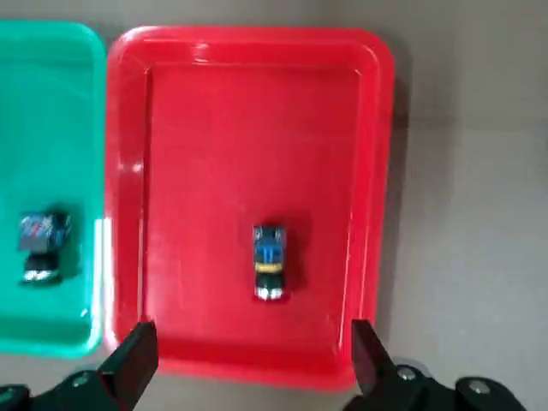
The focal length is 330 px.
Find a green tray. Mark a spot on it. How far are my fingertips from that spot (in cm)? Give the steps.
Where the fingertips would meet: pixel (256, 323), depth ~ 15.6 cm
Green tray: pixel (52, 62), depth ~ 34.5 cm
Forward = object depth - fingertip depth = 34.5 - 15.6 = 18.9 cm
Right of the fingertips ~ -22.5 cm
Down from the fingertips ~ -20.7 cm
Distance = sqrt(forward**2 + right**2 + down**2) = sqrt(18.9**2 + (-22.5)**2 + (-20.7)**2) = 35.9 cm
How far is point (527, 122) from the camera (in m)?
0.309
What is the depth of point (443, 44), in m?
0.312
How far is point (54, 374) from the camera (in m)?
0.374
